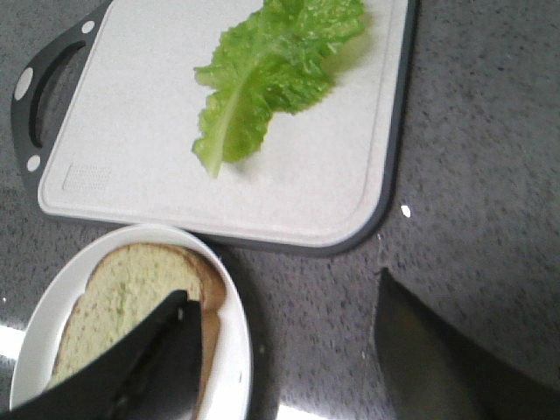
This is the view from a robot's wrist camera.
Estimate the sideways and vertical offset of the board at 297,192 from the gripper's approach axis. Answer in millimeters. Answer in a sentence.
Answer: To line the gripper up with the board at 297,192 in its own frame, it should move 9 mm right and 23 mm down.
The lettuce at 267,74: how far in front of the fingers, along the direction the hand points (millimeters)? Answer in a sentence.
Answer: The forward distance from the fingertips along the gripper's axis to the lettuce at 267,74 is 222 mm.
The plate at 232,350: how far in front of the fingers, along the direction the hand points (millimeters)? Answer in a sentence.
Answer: The forward distance from the fingertips along the gripper's axis to the plate at 232,350 is 111 mm.
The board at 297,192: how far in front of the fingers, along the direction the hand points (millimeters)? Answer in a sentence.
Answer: The forward distance from the fingertips along the gripper's axis to the board at 297,192 is 165 mm.
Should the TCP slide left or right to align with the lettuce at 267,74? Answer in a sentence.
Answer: The lettuce at 267,74 is positioned to the gripper's left.
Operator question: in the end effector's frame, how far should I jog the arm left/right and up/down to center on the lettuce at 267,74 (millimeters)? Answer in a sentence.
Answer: The sideways and vertical offset from the gripper's axis to the lettuce at 267,74 is 12 mm left and 46 mm up.
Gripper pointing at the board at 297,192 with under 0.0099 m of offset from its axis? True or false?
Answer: false
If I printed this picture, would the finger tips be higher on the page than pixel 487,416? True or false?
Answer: True.
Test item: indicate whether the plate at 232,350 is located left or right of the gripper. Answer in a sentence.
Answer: In this image, the plate at 232,350 sits on the gripper's left.
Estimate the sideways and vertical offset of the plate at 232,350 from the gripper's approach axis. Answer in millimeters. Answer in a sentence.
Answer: The in-plane displacement from the gripper axis to the plate at 232,350 amounts to 30 mm left and 103 mm down.
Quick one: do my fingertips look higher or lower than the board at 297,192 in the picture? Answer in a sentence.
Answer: The fingertips are lower in the picture.
